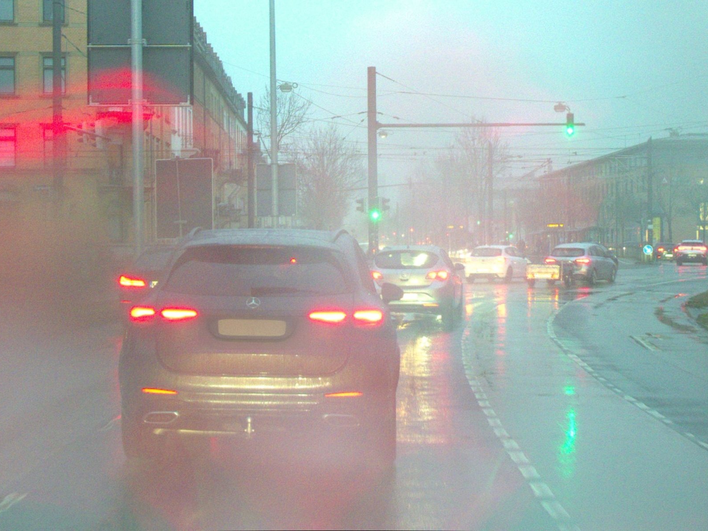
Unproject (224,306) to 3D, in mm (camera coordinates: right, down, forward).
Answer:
(-790, 252, 9257)

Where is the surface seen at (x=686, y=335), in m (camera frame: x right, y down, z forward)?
(6.75, 1.42, 30.92)

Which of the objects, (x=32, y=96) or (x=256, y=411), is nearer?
(x=256, y=411)

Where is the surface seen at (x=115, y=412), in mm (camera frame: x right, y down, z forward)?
(-1450, 884, 9187)

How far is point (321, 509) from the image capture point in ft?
30.0

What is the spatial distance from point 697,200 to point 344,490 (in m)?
22.8

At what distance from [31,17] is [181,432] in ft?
213

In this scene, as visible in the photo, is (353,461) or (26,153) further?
(26,153)

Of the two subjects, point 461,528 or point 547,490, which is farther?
point 547,490

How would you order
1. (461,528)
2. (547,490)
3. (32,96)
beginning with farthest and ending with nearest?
(32,96) → (547,490) → (461,528)

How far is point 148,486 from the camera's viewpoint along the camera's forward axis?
30.0 feet

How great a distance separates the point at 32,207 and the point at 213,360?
64174mm

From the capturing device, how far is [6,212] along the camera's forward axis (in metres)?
71.4

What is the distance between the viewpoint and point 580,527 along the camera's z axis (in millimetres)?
8589

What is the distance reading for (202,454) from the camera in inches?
365

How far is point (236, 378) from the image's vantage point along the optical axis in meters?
9.27

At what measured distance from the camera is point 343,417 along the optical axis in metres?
9.26

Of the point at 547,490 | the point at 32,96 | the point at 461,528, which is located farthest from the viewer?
the point at 32,96

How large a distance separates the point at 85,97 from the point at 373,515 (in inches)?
2548

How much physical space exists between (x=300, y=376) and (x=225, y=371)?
0.46m

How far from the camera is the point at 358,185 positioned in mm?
9428

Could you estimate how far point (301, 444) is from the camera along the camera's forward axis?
9253 millimetres

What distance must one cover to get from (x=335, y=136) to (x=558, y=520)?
8.70ft
